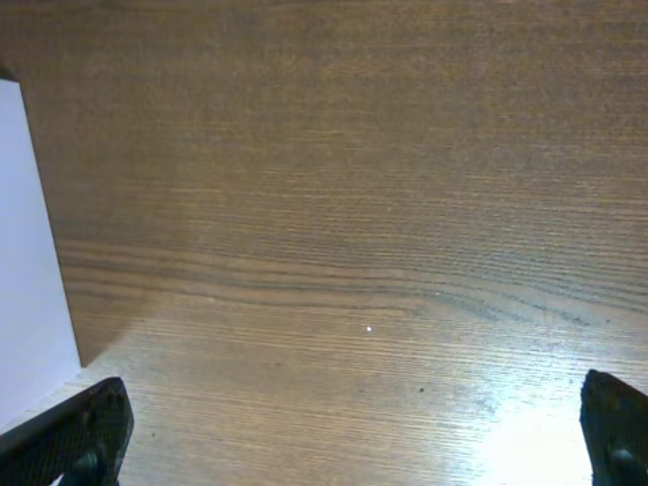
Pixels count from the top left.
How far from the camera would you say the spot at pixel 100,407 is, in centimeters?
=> Close to 8.6 centimeters.
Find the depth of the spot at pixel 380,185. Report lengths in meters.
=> Around 0.245 meters.
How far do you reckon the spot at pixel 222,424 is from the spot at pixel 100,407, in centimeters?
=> I'd say 23.0 centimeters.
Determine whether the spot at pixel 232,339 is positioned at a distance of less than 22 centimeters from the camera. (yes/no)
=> no
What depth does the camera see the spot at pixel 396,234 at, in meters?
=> Somewhere near 0.249 meters.
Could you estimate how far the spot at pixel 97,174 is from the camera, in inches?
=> 10.8 inches or so.
